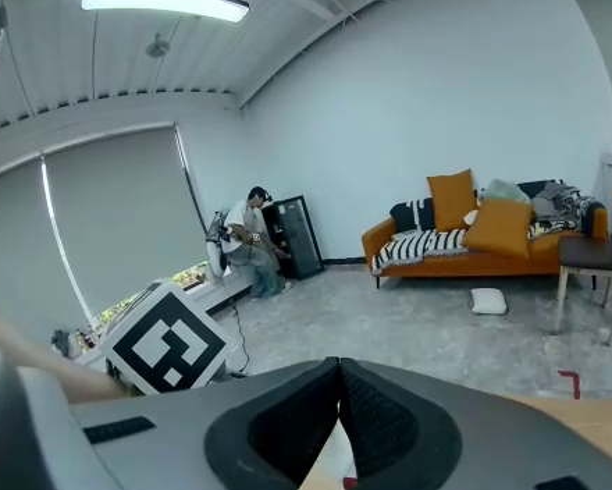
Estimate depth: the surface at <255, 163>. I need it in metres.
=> 3.125 metres.
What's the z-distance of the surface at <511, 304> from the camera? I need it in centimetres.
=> 89.7 centimetres.
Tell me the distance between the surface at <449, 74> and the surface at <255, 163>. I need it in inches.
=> 106.7 inches.
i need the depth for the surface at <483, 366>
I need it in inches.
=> 26.0 inches.
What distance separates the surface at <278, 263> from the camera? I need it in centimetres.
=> 305.0 centimetres.
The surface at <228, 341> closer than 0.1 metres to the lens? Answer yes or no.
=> No.
